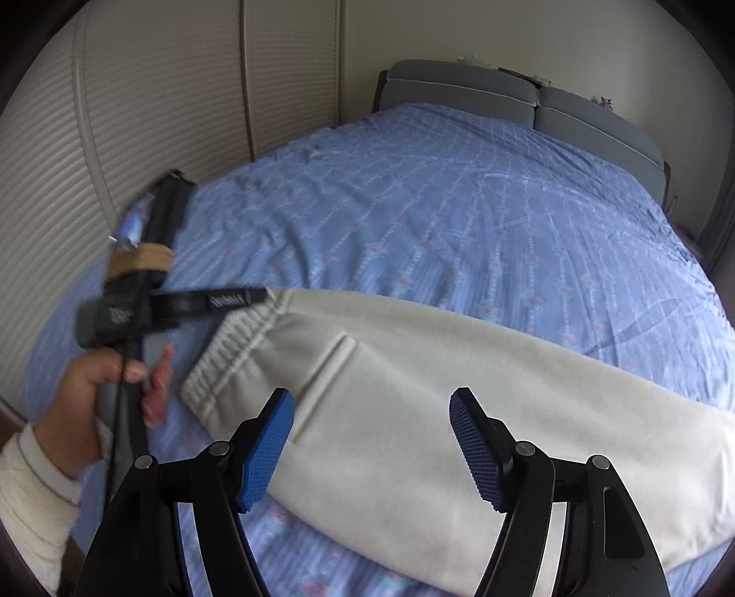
How much extra depth does the spot at pixel x=174, y=375 have over the spot at pixel x=338, y=435? (Unit: mm) Just the number. 41
How much extra depth does the spot at pixel x=455, y=90 have over the spot at pixel x=228, y=479? (Unit: mm) Just the number. 1059
How much extra depth does the spot at pixel x=449, y=236 have over the spot at pixel x=366, y=403? (Unit: mm) Just the number. 180
distance from camera to the spot at pixel x=337, y=75? (Unit: mm) Just the number. 1516
